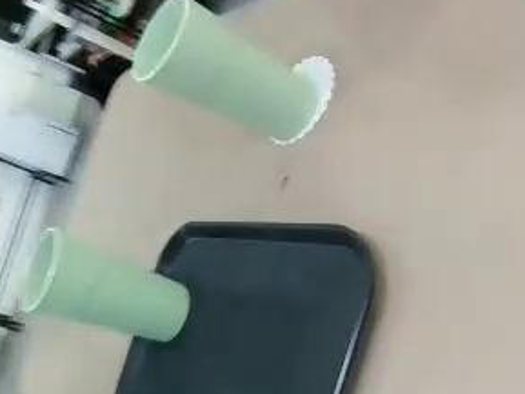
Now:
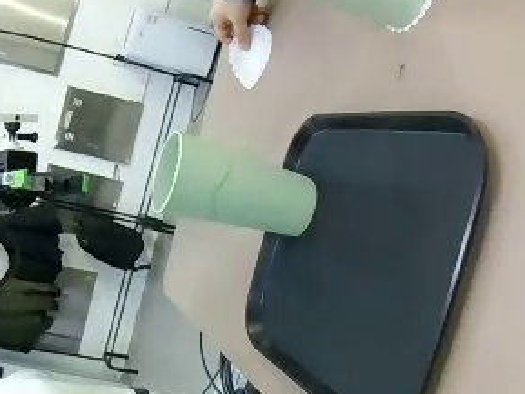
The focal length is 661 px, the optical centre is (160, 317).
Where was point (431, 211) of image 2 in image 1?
[312, 323]
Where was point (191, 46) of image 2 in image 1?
[51, 144]
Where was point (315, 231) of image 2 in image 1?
[186, 338]
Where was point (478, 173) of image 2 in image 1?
[365, 287]
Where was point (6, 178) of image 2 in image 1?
out of view
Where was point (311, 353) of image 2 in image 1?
out of view
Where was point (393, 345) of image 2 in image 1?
out of view
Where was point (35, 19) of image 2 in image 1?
out of view
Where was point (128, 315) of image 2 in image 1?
out of view
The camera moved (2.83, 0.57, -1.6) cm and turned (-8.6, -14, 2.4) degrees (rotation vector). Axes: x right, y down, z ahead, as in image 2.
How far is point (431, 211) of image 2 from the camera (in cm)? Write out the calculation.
Match in image 1: (312, 323)
Lens distortion: too large to triangulate
Depth by eye ≈ 48.4 cm
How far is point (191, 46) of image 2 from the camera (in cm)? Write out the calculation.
Match in image 1: (51, 144)
Lens distortion: too large to triangulate
Depth by eye ≈ 411.3 cm
